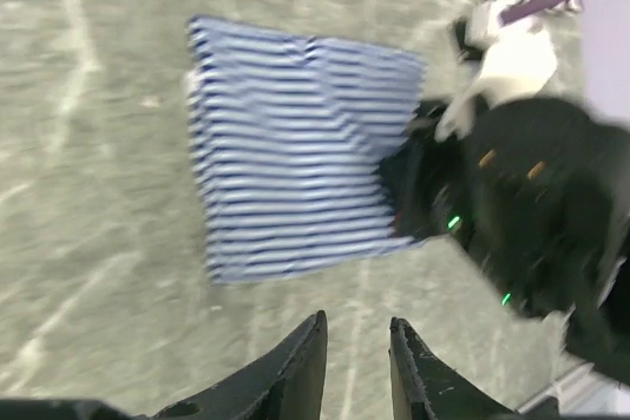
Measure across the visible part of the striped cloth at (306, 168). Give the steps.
True size ≈ 20.4 cm
Edges: (306, 37), (306, 271)
Apparent size = 271 − 37 = 234 px
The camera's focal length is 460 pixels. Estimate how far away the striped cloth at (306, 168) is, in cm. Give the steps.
Depth = focal length × true size ÷ apparent size = 460 × 20.4 ÷ 234 = 40.1 cm
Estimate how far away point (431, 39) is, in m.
0.485
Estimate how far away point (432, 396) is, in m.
0.084
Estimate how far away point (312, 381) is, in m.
0.116
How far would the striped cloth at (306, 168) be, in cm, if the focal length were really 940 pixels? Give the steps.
Depth = focal length × true size ÷ apparent size = 940 × 20.4 ÷ 234 = 81.9 cm
